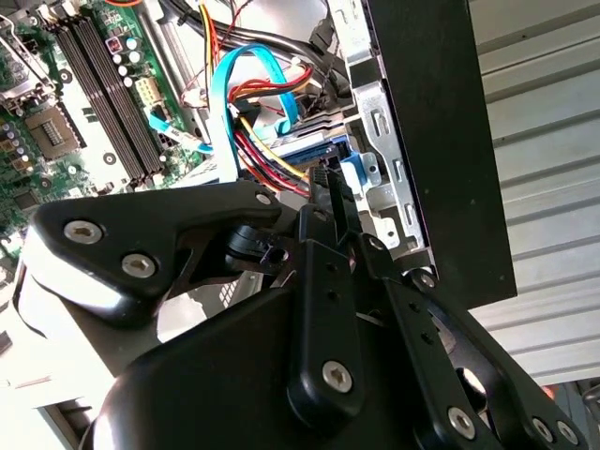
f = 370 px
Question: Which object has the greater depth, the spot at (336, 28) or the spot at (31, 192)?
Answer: the spot at (31, 192)

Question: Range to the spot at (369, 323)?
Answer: around 9.3 centimeters

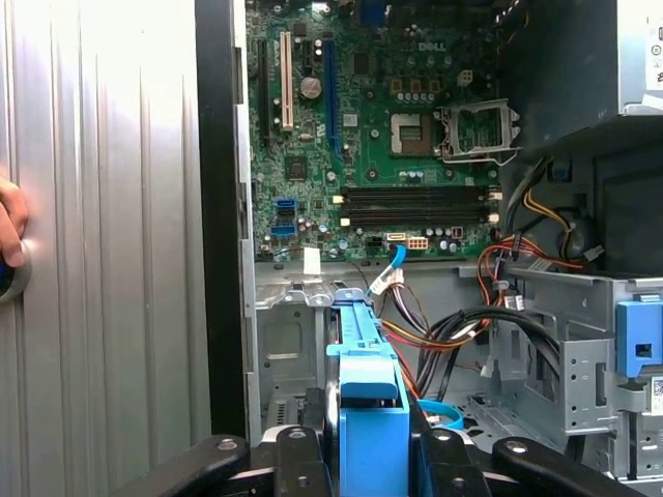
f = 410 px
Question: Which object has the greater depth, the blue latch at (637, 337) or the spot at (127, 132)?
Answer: the spot at (127, 132)

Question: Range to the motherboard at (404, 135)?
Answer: around 38.9 centimeters

